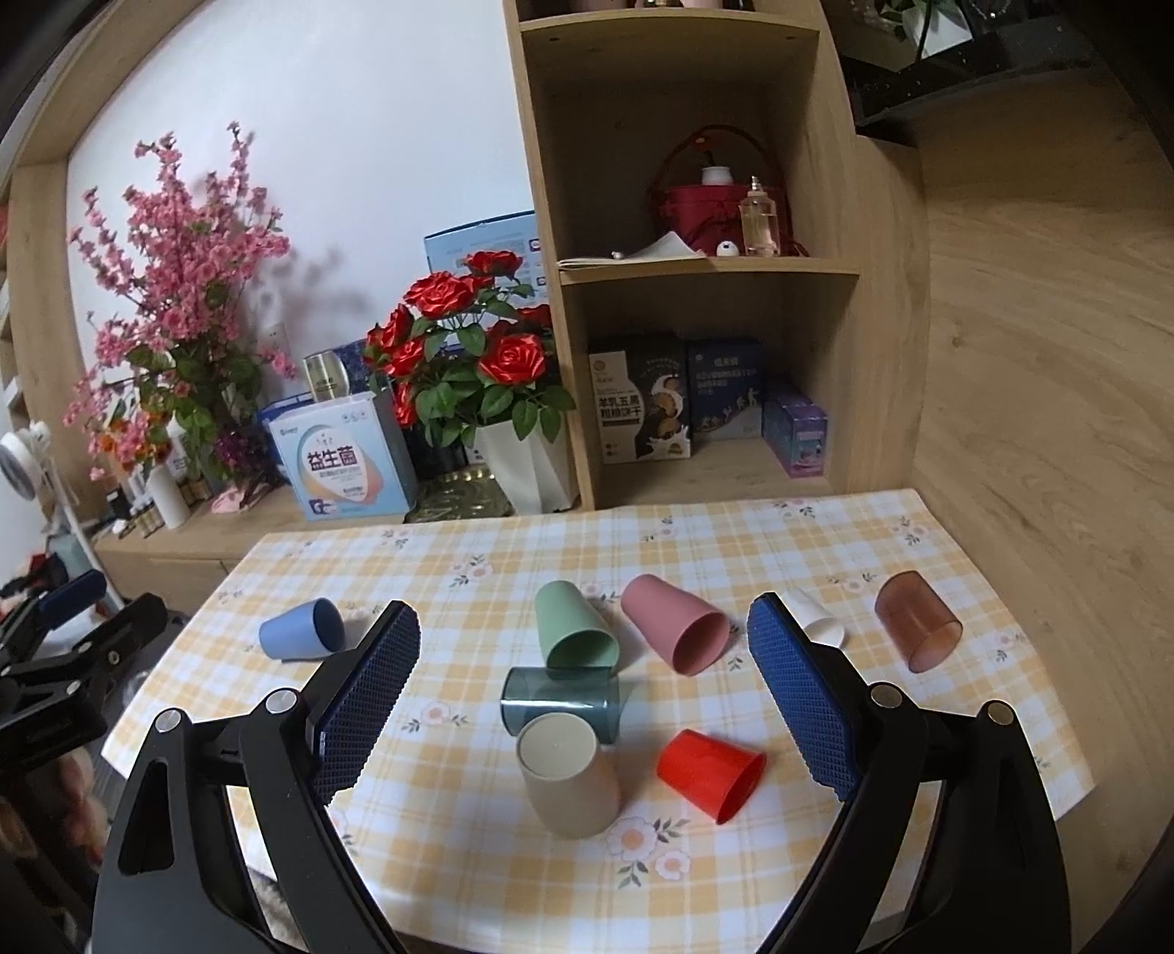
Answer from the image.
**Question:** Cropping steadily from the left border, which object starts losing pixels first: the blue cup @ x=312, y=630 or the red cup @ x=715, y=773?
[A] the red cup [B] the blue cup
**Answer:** B

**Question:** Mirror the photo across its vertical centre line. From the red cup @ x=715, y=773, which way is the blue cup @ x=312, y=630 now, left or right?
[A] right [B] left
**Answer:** A

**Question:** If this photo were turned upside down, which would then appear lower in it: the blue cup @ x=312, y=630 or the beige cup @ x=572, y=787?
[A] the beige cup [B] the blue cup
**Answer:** B

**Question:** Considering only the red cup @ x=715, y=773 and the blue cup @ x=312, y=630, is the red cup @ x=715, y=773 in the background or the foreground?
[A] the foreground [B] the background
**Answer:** A

